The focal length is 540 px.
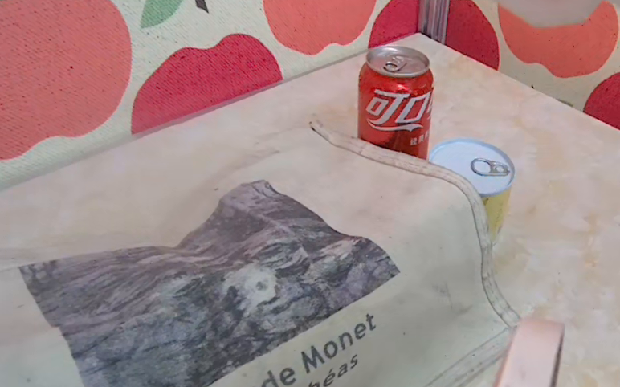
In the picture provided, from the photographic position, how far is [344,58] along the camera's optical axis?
2.551 ft

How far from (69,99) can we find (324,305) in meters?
0.37

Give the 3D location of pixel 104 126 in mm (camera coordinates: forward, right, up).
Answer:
(608, -188, 61)

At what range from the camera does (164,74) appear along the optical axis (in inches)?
24.52

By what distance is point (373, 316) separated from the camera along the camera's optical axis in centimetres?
31.5

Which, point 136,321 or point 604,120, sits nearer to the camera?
point 136,321

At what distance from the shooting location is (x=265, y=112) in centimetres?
62.9

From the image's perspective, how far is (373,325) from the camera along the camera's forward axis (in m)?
0.32

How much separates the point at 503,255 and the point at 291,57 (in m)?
0.39

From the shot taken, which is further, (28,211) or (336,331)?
(28,211)

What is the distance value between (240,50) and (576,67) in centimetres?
43.6

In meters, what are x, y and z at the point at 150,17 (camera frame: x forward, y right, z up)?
(0.590, -0.143, 0.160)

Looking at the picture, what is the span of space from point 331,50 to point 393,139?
32.4 centimetres

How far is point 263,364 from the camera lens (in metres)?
0.29

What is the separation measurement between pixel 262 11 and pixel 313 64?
105 millimetres

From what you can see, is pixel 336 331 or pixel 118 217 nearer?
pixel 336 331

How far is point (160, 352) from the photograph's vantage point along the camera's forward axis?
0.29m

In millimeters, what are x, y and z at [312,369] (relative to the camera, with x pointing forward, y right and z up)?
(296, 4, -87)

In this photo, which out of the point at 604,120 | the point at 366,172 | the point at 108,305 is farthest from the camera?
the point at 604,120

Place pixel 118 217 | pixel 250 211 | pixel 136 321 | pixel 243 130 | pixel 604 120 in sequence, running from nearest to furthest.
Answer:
pixel 136 321
pixel 250 211
pixel 118 217
pixel 243 130
pixel 604 120

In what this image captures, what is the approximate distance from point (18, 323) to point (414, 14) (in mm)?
678

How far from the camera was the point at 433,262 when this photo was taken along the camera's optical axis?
348 mm

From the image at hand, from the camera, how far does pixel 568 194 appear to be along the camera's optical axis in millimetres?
501
